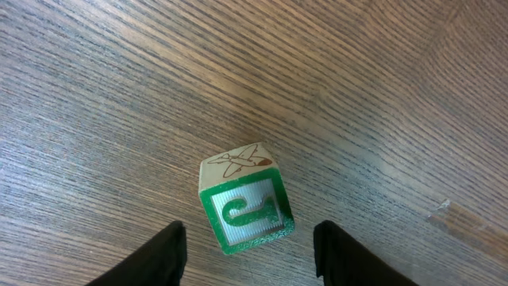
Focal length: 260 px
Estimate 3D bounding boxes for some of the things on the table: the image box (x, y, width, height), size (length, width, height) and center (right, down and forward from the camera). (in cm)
- green wooden letter block: [199, 143, 95, 111], [3.0, 2.9, 3.3], [-0.4, 2.0, 10.7] cm

